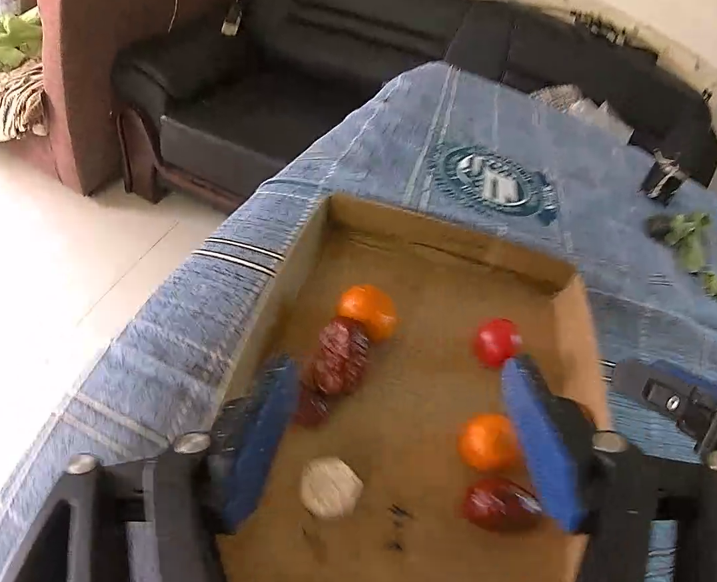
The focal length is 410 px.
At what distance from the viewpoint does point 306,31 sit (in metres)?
1.262

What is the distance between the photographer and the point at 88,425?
181 millimetres

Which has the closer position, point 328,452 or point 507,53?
point 328,452

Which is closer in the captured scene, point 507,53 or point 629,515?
point 629,515

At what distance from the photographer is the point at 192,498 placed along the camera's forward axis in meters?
0.065

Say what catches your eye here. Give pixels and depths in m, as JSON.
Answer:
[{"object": "red tomato", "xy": [497, 341], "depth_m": 0.250}, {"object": "orange", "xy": [487, 441], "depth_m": 0.199}, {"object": "dark red ridged fruit", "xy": [338, 356], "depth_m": 0.216}, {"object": "cardboard tray", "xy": [564, 280], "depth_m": 0.296}, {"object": "black sofa", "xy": [337, 25], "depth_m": 1.229}]

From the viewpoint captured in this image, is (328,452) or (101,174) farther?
(101,174)

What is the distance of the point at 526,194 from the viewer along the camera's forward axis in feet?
1.369

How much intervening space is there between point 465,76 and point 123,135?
120.6 centimetres

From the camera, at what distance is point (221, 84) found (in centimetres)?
121.3

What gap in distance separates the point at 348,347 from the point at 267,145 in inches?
37.69

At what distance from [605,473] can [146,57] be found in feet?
4.713

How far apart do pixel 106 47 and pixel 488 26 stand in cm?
126.1

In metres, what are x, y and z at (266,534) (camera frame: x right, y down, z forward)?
(-0.048, 0.120, 0.173)

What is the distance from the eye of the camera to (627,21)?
1019 millimetres

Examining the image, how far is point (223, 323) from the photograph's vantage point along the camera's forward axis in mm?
242

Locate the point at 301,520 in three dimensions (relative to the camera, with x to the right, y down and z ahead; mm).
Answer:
(-31, 115, 181)

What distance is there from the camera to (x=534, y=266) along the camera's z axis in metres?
0.298
